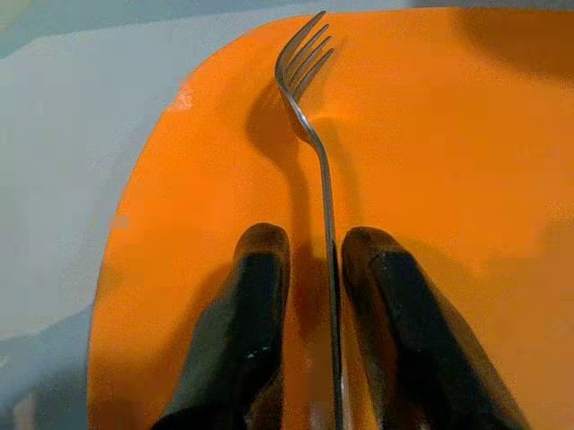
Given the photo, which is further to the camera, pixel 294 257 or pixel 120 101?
pixel 120 101

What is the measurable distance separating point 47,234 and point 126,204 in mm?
42

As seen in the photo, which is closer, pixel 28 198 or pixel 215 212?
pixel 215 212

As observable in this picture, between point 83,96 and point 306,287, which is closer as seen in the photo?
point 306,287

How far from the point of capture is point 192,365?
0.198 feet

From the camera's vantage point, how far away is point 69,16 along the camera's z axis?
0.272 meters

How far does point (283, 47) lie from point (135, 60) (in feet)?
0.346

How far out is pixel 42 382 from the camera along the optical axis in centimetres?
10.9

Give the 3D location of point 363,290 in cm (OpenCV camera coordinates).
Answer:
(1.6, 1.7, 7.8)

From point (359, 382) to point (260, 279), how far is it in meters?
0.038

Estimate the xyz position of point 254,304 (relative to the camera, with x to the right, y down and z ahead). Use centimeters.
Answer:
(-0.6, 1.7, 6.7)

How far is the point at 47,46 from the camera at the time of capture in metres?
0.250

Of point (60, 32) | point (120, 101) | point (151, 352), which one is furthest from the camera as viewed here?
point (60, 32)

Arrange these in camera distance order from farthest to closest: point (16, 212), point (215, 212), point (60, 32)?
point (60, 32) → point (16, 212) → point (215, 212)

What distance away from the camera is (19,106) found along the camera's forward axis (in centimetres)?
20.9

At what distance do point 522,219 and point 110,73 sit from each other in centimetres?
21.3

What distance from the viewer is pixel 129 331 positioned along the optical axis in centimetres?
10.4

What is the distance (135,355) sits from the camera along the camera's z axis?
0.331 ft

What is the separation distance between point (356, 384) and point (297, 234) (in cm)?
4.7

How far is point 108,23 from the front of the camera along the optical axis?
0.247 metres

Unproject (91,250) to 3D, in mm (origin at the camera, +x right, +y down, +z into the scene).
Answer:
(-72, 15, 134)

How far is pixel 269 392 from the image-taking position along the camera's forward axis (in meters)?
0.062

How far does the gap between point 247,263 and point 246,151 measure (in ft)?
0.235
